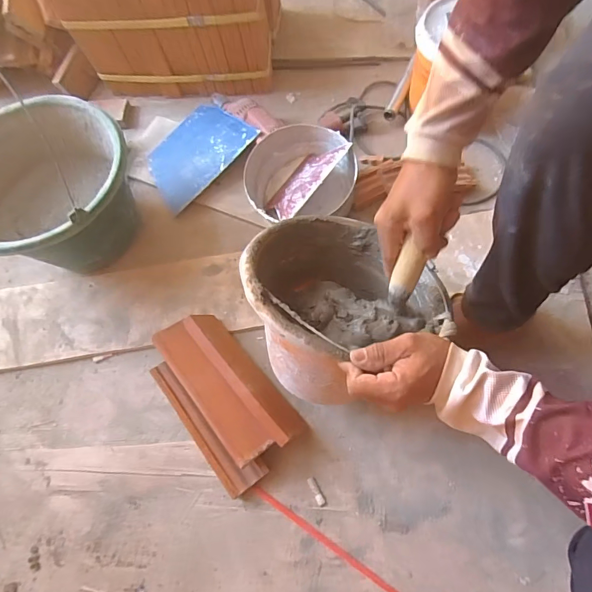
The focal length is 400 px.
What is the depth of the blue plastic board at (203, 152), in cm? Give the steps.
Edge pixels: (249, 124), (166, 206)
Real span ≈ 22.1 cm
Span in the image = √((249 − 166)² + (206 − 124)²) = 117 px
Distance = focal length × real span / span in the image = 400 × 22.1 / 117 = 75.6 cm
